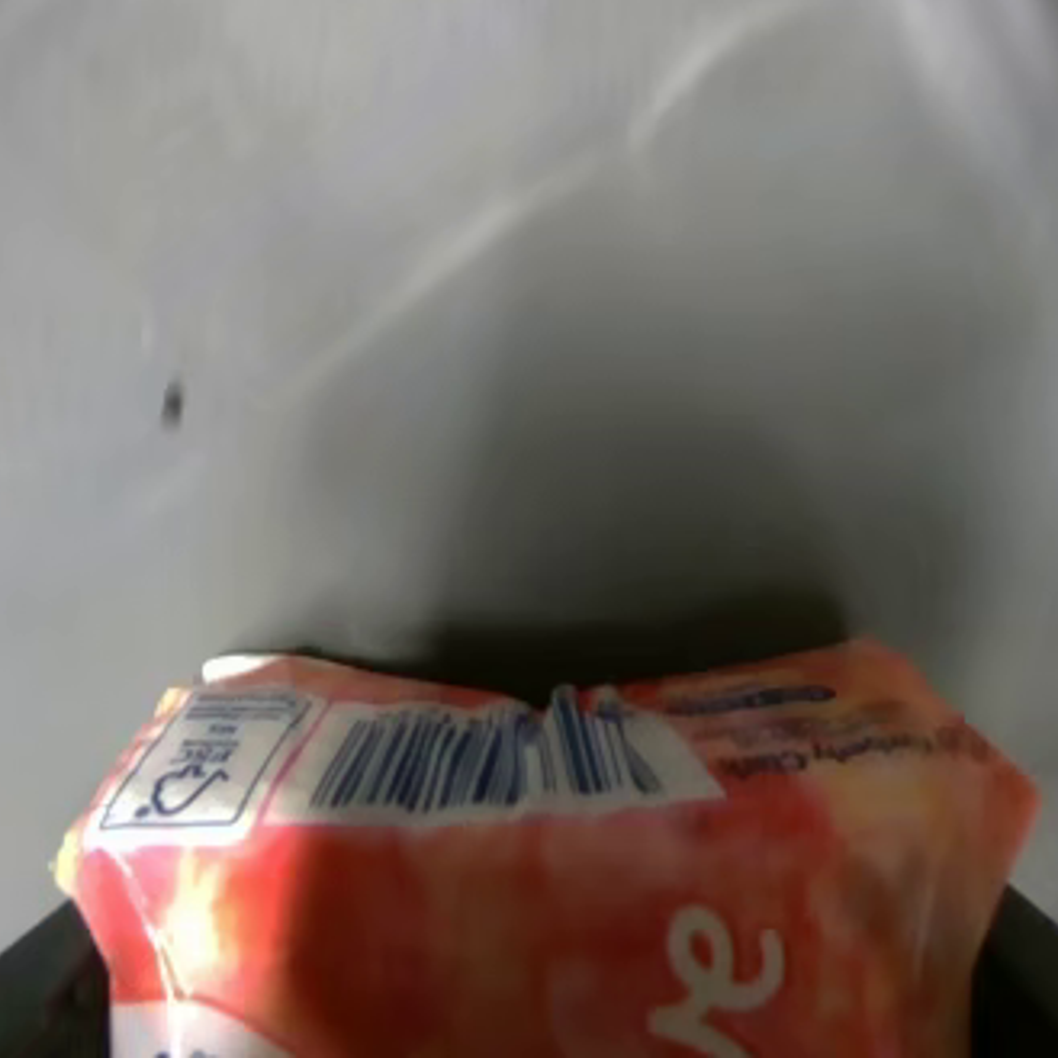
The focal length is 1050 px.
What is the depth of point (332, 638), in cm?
9.6
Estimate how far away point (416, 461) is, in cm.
9.3
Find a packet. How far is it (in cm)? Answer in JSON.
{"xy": [393, 866], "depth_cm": 6.1}
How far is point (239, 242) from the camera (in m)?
0.088
